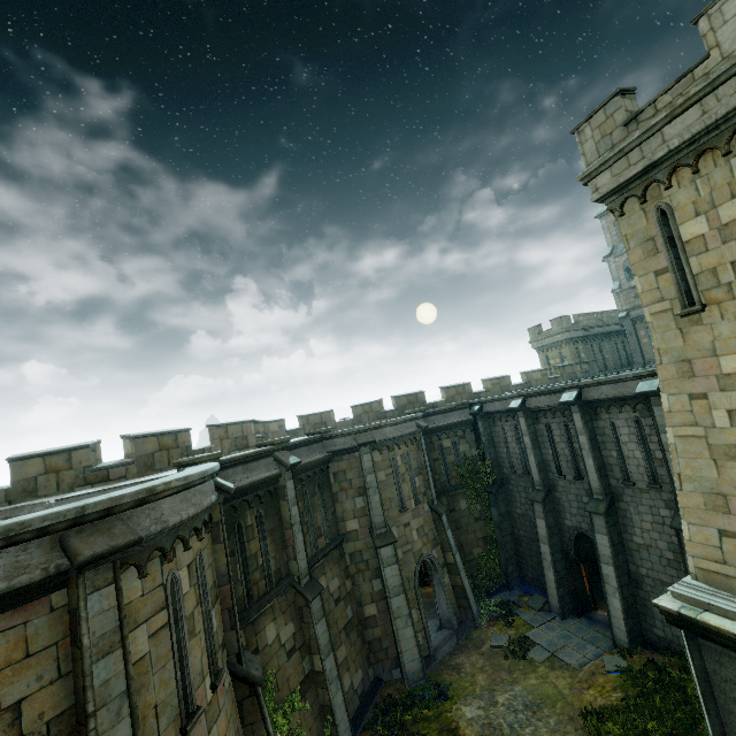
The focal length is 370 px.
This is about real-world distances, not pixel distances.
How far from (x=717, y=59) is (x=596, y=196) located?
9.60 feet

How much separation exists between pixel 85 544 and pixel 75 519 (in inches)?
15.7

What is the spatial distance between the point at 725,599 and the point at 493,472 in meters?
13.3

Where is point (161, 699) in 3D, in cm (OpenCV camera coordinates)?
(-342, 550, 611)

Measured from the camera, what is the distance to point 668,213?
818 cm

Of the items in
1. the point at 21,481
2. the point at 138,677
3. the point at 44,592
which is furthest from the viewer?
the point at 21,481

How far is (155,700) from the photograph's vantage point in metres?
6.01

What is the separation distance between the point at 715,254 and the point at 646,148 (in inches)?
110

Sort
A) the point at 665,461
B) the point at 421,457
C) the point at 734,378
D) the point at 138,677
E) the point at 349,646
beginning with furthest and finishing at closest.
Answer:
the point at 421,457 > the point at 349,646 > the point at 665,461 > the point at 734,378 > the point at 138,677

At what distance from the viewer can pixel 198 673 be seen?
6.98m

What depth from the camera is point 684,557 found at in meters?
12.1

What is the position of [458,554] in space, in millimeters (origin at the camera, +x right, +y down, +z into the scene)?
(4592, 9506, 18719)

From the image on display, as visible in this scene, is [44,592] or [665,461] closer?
[44,592]

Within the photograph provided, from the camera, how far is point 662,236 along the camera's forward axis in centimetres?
835

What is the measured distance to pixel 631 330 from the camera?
28.2 meters

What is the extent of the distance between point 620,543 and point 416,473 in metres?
8.71

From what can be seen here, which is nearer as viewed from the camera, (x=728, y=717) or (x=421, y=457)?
(x=728, y=717)

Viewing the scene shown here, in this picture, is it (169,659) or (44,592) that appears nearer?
(44,592)

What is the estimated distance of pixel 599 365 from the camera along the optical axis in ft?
110

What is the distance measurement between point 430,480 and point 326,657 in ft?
29.7

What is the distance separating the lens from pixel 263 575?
1191cm

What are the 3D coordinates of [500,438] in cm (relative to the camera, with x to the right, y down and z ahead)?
(751, 400, 2080)

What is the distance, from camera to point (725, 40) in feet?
22.4
